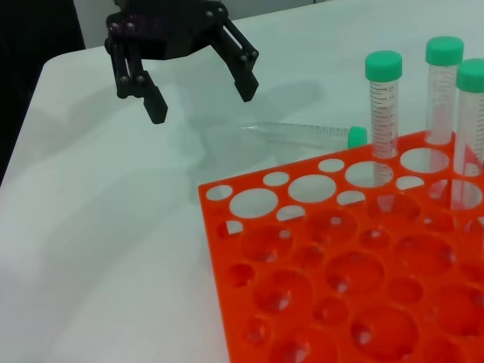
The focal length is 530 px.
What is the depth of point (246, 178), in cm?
34.5
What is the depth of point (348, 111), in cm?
51.8
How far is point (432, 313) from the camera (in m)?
0.261
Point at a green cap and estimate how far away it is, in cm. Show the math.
Position in the image: (385, 65)
Endpoints: (365, 66), (401, 66)
Size in pixels = 401 - 365 = 36 px
Actual size ≈ 2.0 cm
Distance from the camera = focal length · actual size / size in pixels = 530 · 2.0 / 36 = 29.4 cm
